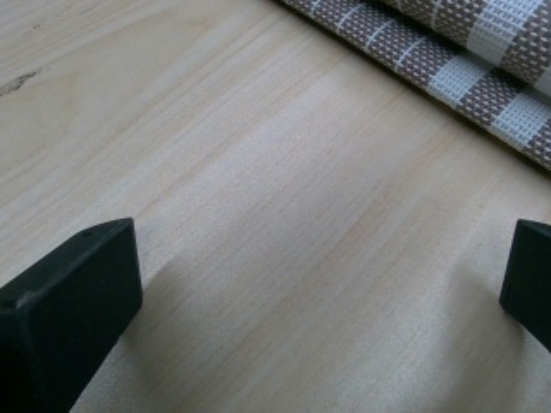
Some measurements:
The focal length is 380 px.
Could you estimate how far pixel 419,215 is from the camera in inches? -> 4.2 inches
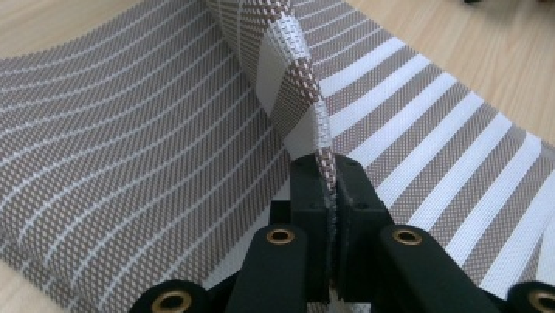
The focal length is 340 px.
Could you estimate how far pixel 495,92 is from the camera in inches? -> 9.3 inches
